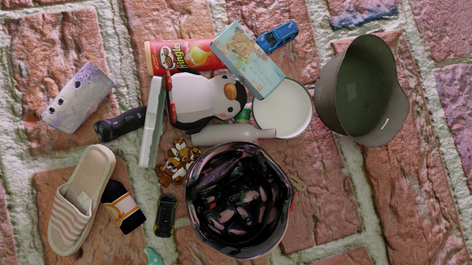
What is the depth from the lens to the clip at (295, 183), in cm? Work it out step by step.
Edge pixels: (289, 173), (299, 192)
Physical size across the view ~ 5.2 cm
Size in the image = sqrt((299 - 289)**2 + (192 - 173)**2) = 21 px
Focal length ~ 340 px
Distance from the camera = focal length * physical size / size in the image = 340 * 5.2 / 21 = 84.2 cm
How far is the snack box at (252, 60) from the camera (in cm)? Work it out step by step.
Edge pixels: (220, 32), (273, 90)
Physical size across the view ~ 18.0 cm
Size in the image = sqrt((273 - 220)**2 + (90 - 32)**2) = 79 px
Distance from the camera = focal length * physical size / size in the image = 340 * 18.0 / 79 = 77.5 cm
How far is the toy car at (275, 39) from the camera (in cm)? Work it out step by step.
Edge pixels: (260, 47), (296, 24)
Physical size across the view ~ 11.0 cm
Size in the image = sqrt((296 - 260)**2 + (47 - 24)**2) = 43 px
Distance from the camera = focal length * physical size / size in the image = 340 * 11.0 / 43 = 87.0 cm
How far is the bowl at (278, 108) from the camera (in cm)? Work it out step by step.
Edge pixels: (258, 127), (310, 95)
Physical size across the view ~ 15.2 cm
Size in the image = sqrt((310 - 258)**2 + (127 - 95)**2) = 61 px
Distance from the camera = focal length * physical size / size in the image = 340 * 15.2 / 61 = 84.7 cm
